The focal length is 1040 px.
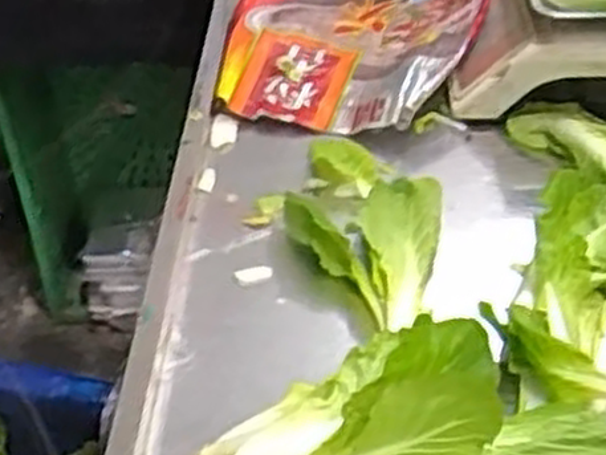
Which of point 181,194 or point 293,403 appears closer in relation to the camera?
point 293,403

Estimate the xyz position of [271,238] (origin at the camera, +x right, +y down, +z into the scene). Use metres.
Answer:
(-0.025, 0.008, 0.828)

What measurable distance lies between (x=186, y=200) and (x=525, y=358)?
32.4cm

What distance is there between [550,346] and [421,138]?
0.317m

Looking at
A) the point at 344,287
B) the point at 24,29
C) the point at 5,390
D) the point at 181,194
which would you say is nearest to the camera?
the point at 344,287

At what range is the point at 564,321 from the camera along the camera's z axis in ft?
2.348

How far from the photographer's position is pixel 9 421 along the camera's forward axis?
103.1cm

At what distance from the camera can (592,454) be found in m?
0.557

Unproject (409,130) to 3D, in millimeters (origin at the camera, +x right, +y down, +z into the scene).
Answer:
(96, -88, 942)

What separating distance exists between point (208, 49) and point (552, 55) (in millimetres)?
557

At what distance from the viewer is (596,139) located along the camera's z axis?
885 mm

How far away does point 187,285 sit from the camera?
0.797 metres

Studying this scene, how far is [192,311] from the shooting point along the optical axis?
0.783m

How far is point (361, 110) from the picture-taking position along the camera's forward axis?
36.62 inches

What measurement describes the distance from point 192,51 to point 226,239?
0.607 metres

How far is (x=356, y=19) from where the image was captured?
108.9 cm

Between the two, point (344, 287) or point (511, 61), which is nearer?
point (344, 287)

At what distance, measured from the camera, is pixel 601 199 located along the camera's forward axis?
802mm

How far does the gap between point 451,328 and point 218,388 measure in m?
0.188

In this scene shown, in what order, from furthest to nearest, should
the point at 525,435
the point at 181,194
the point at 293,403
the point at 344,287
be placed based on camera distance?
the point at 181,194 → the point at 344,287 → the point at 293,403 → the point at 525,435

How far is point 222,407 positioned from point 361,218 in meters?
0.214

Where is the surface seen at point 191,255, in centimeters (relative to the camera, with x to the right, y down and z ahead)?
(-8.6, 2.1, 82.0)

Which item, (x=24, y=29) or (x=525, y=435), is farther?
(x=24, y=29)
